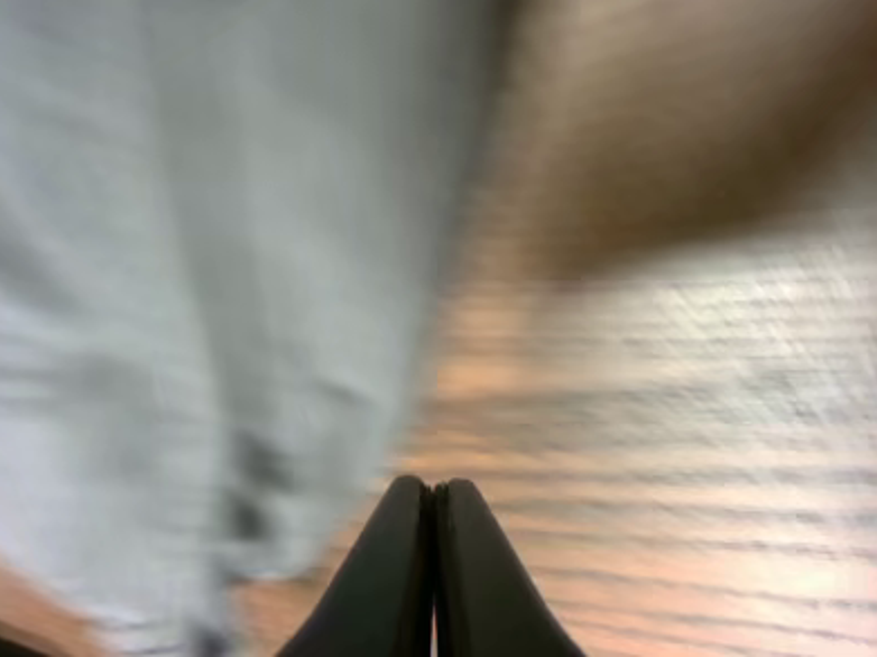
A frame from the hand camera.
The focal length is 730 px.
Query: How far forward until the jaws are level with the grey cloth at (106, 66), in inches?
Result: 2.1
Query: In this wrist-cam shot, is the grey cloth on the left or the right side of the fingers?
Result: left
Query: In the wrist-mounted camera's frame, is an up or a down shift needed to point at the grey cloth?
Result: up
